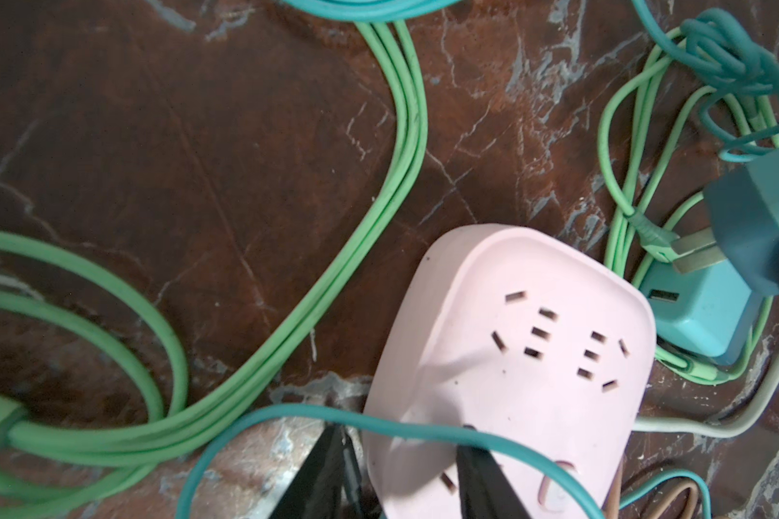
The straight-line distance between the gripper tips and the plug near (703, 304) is 14.4cm.
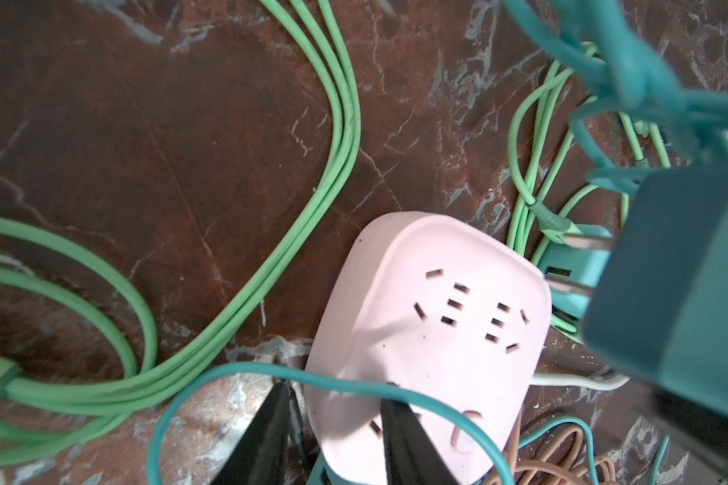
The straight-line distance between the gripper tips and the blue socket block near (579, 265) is 14.4cm.
